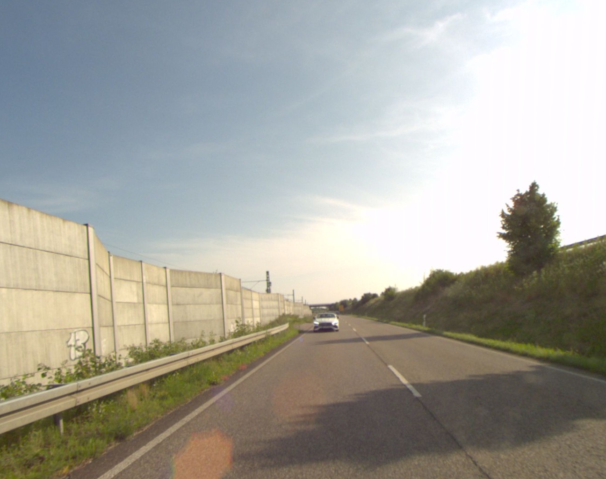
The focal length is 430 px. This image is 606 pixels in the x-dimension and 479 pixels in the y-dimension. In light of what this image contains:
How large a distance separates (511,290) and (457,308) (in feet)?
24.2

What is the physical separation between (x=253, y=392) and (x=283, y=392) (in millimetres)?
643

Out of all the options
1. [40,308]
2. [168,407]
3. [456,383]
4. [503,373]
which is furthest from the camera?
[40,308]

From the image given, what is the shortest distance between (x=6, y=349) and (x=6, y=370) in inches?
19.0

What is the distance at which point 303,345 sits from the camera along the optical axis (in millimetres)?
19663

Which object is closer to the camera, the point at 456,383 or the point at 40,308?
the point at 456,383

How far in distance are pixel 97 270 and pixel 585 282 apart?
1968 centimetres

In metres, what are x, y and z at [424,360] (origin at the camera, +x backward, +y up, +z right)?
(-12.20, -3.66, 3.73)

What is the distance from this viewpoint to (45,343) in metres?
10.9

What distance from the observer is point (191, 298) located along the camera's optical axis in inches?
1009

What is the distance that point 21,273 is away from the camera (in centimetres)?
1063

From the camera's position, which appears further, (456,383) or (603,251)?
(603,251)

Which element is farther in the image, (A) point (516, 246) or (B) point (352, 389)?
(A) point (516, 246)

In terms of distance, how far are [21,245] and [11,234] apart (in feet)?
1.10

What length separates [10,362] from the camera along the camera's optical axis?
978 centimetres

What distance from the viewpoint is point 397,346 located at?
17.1 meters

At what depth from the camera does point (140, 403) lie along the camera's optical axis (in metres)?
7.48

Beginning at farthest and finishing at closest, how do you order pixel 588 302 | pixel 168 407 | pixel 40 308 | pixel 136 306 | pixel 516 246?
1. pixel 516 246
2. pixel 136 306
3. pixel 588 302
4. pixel 40 308
5. pixel 168 407

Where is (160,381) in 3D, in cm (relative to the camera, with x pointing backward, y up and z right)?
(-773, -263, -259)

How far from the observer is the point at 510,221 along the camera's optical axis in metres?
29.4

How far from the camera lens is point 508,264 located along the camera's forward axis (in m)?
34.3

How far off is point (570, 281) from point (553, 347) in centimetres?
759

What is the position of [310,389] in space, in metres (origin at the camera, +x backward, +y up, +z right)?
(-8.68, -3.19, 0.18)
